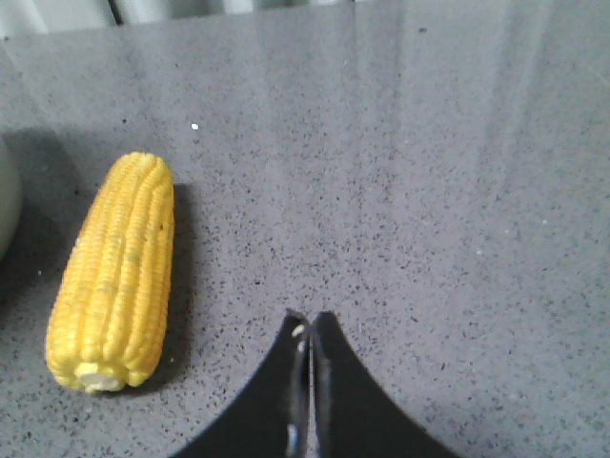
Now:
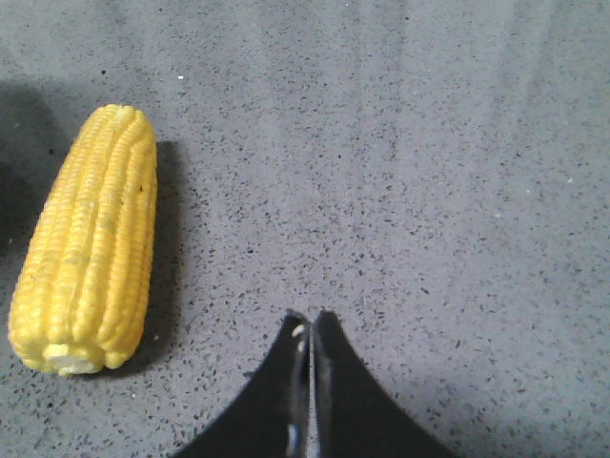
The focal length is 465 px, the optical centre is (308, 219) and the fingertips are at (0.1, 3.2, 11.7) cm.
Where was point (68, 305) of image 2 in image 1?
[99, 328]
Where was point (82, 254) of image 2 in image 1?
[111, 284]
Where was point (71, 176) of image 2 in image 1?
[101, 215]
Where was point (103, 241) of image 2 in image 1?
[129, 273]
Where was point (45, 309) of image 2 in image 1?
[79, 332]
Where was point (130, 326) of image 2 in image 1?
[151, 348]
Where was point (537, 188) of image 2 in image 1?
[514, 228]
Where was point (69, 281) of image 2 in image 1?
[100, 307]
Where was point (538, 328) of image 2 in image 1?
[514, 353]
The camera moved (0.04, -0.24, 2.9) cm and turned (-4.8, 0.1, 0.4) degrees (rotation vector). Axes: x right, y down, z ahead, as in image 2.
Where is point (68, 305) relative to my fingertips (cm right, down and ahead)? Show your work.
In image 1: (99, 328)
Lens distortion: small
With the camera's turn undone = (99, 328) rotated by (4.8, -0.1, -0.4) degrees = (102, 289)
Shift in x = 102 - 68 = 34 px
Pixels from centre = 102 - 308 = -206 px
Depth = (focal length * move right - pixels from centre * move ahead) / shift = (465 * 0.04 - (-206) * 2.9) / 34 = (18.6 - (-597.4)) / 34 = 616 / 34 = 18.1 cm
Right of the camera = (x - centre x) * depth / focal length = (68 - 308) * 18.1 / 465 = -9.3 cm
Down from the camera = (y - centre y) * depth / focal length = (305 - 219) * 18.1 / 465 = 3.3 cm
From the fingertips = (right, down, depth) - fingertips = (-9.3, 3.3, 18.1) - (0.1, 3.2, 11.7) = (-9.4, 0.1, 6.4) cm
Would the fingertips close on that exact spot? no
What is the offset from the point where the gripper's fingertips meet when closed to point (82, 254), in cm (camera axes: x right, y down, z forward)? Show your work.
In image 1: (111, 284)
Lens distortion: small
With the camera's turn undone = (111, 284) rotated by (4.8, -0.1, -0.4) degrees = (112, 246)
Shift in x = 112 - 82 = 30 px
Pixels from centre = 112 - 308 = -196 px
Depth = (focal length * move right - pixels from centre * move ahead) / shift = (465 * 0.04 - (-196) * 2.9) / 30 = (18.6 - (-568.4)) / 30 = 587 / 30 = 19.6 cm
Right of the camera = (x - centre x) * depth / focal length = (82 - 308) * 19.6 / 465 = -9.5 cm
Down from the camera = (y - centre y) * depth / focal length = (254 - 219) * 19.6 / 465 = 1.5 cm
From the fingertips = (right, down, depth) - fingertips = (-9.5, 1.5, 19.6) - (0.1, 3.2, 11.7) = (-9.6, -1.7, 7.9) cm
Would the fingertips close on that exact spot? no
